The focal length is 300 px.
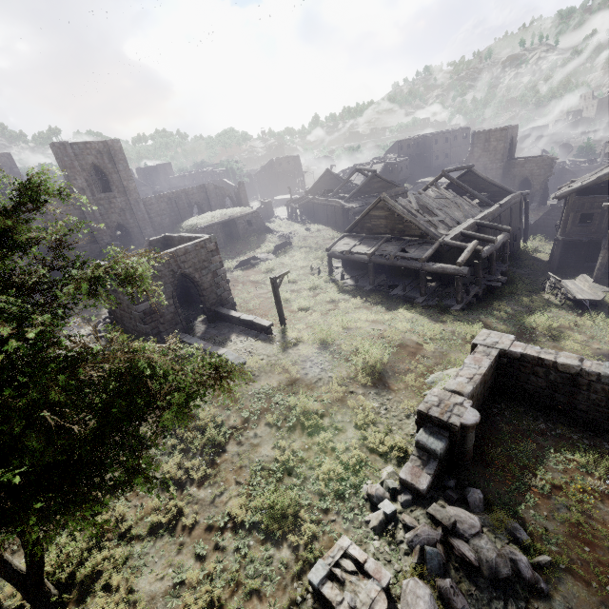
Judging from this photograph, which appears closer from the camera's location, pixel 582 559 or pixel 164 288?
pixel 582 559

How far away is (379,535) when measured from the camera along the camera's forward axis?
817cm

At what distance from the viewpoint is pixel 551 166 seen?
1631 inches

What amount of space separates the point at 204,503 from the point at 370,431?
6125mm

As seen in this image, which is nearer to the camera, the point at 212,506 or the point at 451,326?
the point at 212,506

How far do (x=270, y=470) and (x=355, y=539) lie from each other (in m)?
3.35

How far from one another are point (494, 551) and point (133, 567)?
8.98 metres

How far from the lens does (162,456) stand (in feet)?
35.9

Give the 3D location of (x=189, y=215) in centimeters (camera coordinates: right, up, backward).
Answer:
(-1473, 1143, -3912)

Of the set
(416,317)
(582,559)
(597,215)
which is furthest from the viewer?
(597,215)

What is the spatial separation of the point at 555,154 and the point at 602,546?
89587mm

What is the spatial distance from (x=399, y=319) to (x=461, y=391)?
27.4ft

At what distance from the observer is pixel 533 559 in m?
7.47

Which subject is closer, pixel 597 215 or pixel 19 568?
pixel 19 568

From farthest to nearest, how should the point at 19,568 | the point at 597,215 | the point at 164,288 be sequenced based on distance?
the point at 597,215 → the point at 164,288 → the point at 19,568

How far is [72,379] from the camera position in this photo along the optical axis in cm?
436

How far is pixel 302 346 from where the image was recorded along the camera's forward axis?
52.1ft

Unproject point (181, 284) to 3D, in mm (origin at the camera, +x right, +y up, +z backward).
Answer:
(-9681, 1532, -23922)

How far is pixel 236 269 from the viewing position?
29547 mm

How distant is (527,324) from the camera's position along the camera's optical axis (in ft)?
55.5

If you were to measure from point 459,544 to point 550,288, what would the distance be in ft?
68.0

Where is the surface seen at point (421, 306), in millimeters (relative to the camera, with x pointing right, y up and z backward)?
(7788, -159, -20344)

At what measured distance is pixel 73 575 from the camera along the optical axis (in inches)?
308
